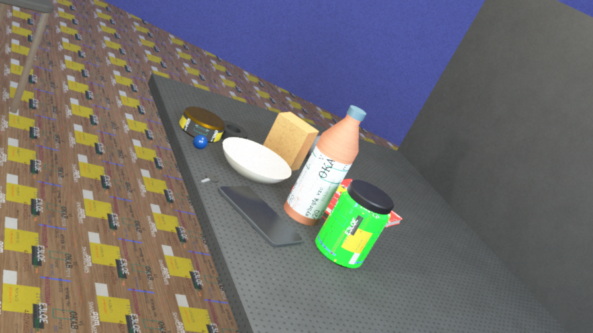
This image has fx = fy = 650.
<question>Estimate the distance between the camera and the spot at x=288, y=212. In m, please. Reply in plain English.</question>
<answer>That's 1.14 m.</answer>
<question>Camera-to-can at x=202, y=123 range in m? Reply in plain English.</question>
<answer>1.22 m or so.</answer>
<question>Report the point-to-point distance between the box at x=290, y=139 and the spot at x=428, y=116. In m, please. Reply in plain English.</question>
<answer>About 0.58 m, straight-line.</answer>
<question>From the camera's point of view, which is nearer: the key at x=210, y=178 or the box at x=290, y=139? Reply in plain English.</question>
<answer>The key.</answer>
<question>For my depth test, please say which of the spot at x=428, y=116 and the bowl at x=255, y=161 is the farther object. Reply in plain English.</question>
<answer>The spot at x=428, y=116 is the farther one.</answer>
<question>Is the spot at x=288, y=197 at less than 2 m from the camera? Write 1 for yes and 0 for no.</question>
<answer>1</answer>
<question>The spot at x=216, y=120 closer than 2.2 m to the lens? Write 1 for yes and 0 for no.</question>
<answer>1</answer>
